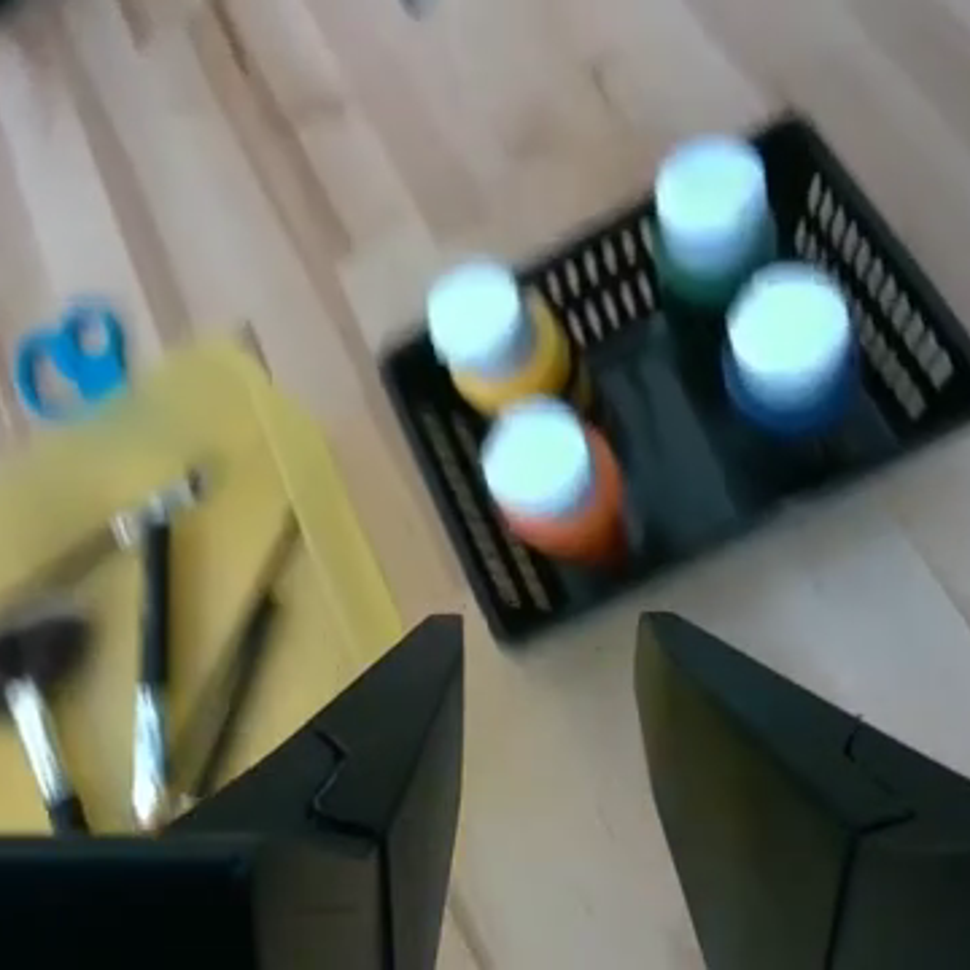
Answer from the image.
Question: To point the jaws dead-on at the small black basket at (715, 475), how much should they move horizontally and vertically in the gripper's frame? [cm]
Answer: right 7.1cm and down 4.1cm

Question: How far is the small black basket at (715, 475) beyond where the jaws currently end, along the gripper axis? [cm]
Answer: about 18.6cm

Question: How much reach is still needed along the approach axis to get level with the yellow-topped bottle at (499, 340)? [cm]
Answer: about 12.9cm

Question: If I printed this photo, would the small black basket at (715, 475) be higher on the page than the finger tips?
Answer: yes

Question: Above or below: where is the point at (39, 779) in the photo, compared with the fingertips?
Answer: below

